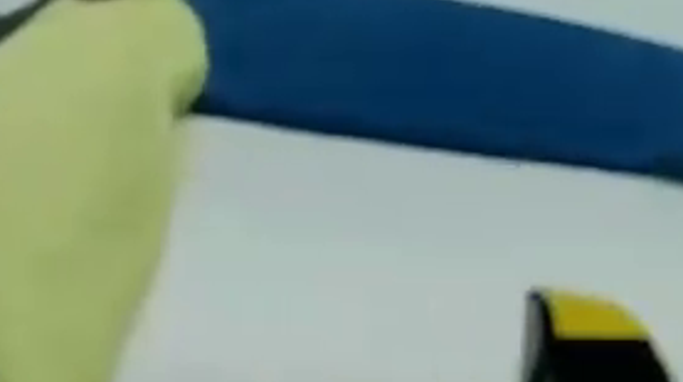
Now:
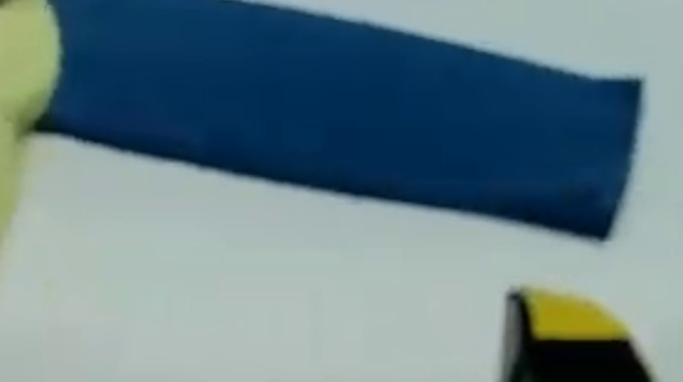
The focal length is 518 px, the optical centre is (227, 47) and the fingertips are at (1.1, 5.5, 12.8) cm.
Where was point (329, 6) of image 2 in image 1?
out of view
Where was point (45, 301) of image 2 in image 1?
[210, 284]
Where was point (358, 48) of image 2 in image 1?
[491, 29]
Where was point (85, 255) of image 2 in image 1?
[266, 231]
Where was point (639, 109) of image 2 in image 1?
out of view
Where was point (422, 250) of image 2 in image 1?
[588, 208]
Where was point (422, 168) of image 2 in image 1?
[577, 135]
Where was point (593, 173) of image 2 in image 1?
out of view
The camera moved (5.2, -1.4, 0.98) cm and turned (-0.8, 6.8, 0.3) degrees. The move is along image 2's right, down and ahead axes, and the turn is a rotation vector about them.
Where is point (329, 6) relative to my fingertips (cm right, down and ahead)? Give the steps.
Same point in image 1: out of view, so can't triangulate
Estimated depth ≈ 30.9 cm
Right of the camera = (x - centre x) · depth / focal length = (329 - 227) · 30.9 / 518 = 6.1 cm
Down from the camera = (y - centre y) · depth / focal length = (6 - 47) · 30.9 / 518 = -2.4 cm
Offset = (right, down, depth) - fingertips = (6.1, -2.4, 30.9) - (1.1, 5.5, 12.8) = (5.0, -7.9, 18.1) cm
Between the fingers? no
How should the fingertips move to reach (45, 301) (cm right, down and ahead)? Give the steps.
Same point in image 1: (210, 284)
Lens distortion: too large to triangulate
Estimated depth ≈ 19.3 cm
Right of the camera ≈ -7.8 cm
Down from the camera ≈ 10.9 cm
Offset = (right, down, depth) - fingertips = (-7.8, 10.9, 19.3) - (1.1, 5.5, 12.8) = (-8.9, 5.4, 6.5) cm
Between the fingers? no
